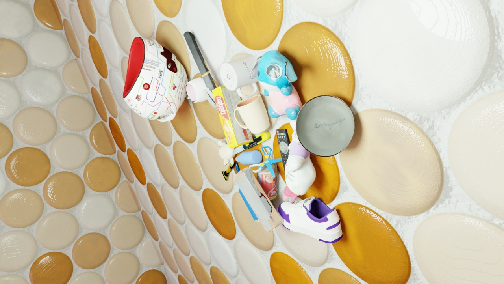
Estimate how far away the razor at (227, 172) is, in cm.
145.5
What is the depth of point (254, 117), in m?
1.09
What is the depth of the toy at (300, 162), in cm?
102.6
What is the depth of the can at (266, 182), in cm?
122.8
